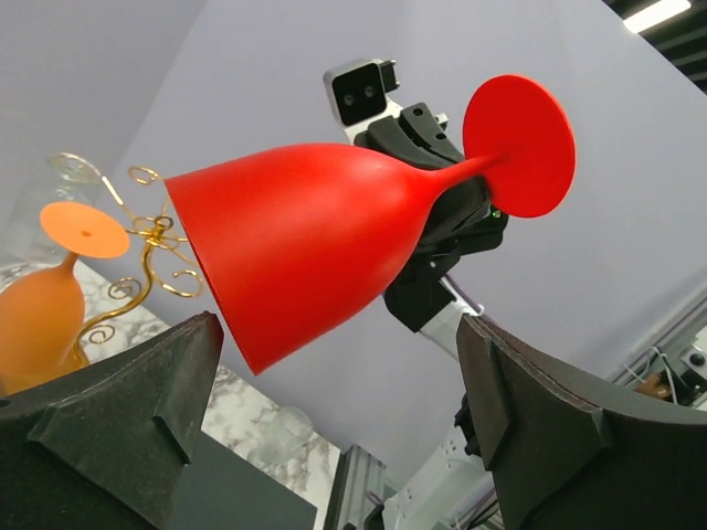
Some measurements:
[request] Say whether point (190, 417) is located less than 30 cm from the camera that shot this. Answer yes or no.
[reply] Yes.
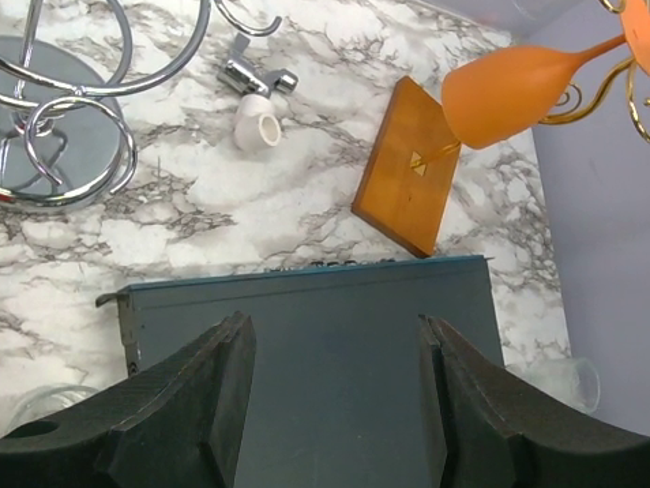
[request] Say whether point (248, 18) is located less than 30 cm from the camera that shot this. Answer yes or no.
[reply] No.
